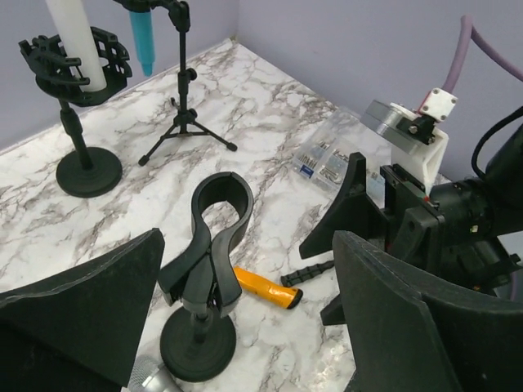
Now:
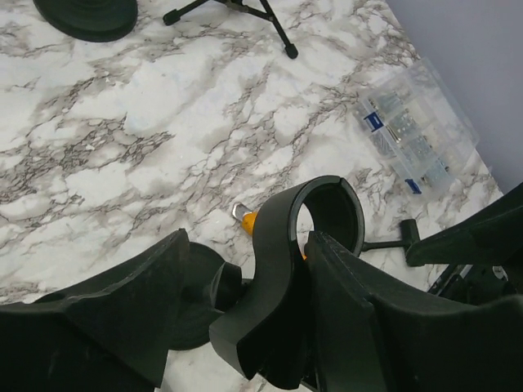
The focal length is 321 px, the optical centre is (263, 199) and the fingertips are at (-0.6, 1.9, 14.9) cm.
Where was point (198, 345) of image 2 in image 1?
[217, 374]
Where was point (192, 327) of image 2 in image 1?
[206, 361]
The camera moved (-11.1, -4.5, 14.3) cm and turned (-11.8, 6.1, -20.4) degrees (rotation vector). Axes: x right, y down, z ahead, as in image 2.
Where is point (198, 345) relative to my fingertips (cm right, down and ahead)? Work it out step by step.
Match in image 1: (217, 374)
Lens distortion: small
With the camera's turn undone = (217, 374) rotated by (11.8, -6.1, 20.4) degrees = (143, 270)
Disparity in y = 270 − 345 = -75 px
Pixels from centre = 270 − 199 = 71 px
Depth = (focal length × move down − pixels from centre × move ahead) ÷ disparity = (321 × (-4.5) − 71 × 14.3) ÷ (-75) = (-1444.5 − 1015.3) ÷ (-75) = -2459.8 ÷ (-75) = 32.8 cm
Right of the camera = (x − centre x) × depth ÷ focal length = (198 − 263) × 32.8 ÷ 321 = -6.6 cm
Down from the camera = (y − centre y) × depth ÷ focal length = (345 − 199) × 32.8 ÷ 321 = 14.9 cm
Offset = (right, down, depth) − fingertips = (-6.6, 14.9, 32.8) − (-0.6, 1.9, 14.9) = (-6.0, 13.0, 17.9) cm
Would closing now pinch that exact spot? no
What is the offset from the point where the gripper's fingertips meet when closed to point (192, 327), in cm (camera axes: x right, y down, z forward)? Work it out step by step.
Match in image 1: (206, 361)
Lens distortion: small
With the camera's turn undone = (206, 361) rotated by (11.8, -6.1, 20.4) degrees = (136, 256)
Disparity in y = 256 − 327 = -71 px
Pixels from centre = 256 − 199 = 57 px
Depth = (focal length × move down − pixels from centre × move ahead) ÷ disparity = (321 × (-4.5) − 57 × 14.3) ÷ (-71) = (-1444.5 − 815.1) ÷ (-71) = -2259.6 ÷ (-71) = 31.8 cm
Right of the camera = (x − centre x) × depth ÷ focal length = (192 − 263) × 31.8 ÷ 321 = -7.0 cm
Down from the camera = (y − centre y) × depth ÷ focal length = (327 − 199) × 31.8 ÷ 321 = 12.7 cm
Offset = (right, down, depth) − fingertips = (-7.0, 12.7, 31.8) − (-0.6, 1.9, 14.9) = (-6.4, 10.8, 16.9) cm
Would closing now pinch that exact spot? no
